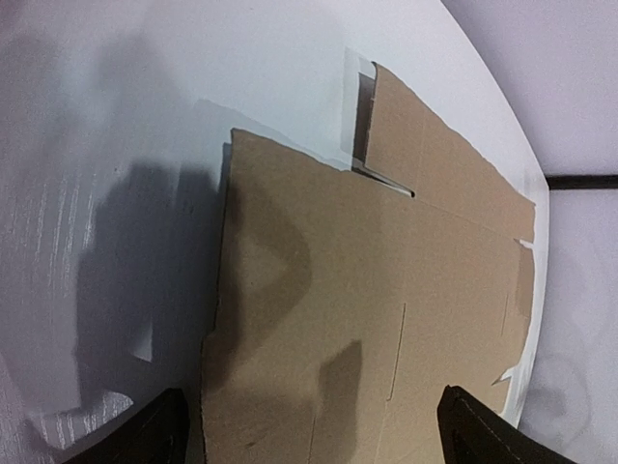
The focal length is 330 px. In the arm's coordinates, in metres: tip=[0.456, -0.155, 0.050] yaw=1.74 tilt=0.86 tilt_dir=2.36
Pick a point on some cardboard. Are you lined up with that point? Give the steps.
Cardboard: pixel (370, 297)
Spot straight below the gripper: (261, 386)
Gap right in the image ≈ 0.061 m
Gap up in the image ≈ 0.026 m
Image right, in the arm's axes = (cos(yaw), sin(yaw)) = (cos(1.74), sin(1.74)) = (-0.168, 0.986)
Image up, in the arm's axes = (-sin(yaw), cos(yaw)) = (-0.986, -0.168)
Move = gap right · image right + gap up · image up = 0.061 · (-0.168, 0.986) + 0.026 · (-0.986, -0.168) = (-0.036, 0.056) m
Goal = tip + move = (0.456, -0.155) + (-0.036, 0.056) = (0.420, -0.099) m
Length of the move = √((-0.036)² + 0.056²) = 0.067 m
Lined up (within 0.02 m)? 0.067 ≥ 0.02, so no
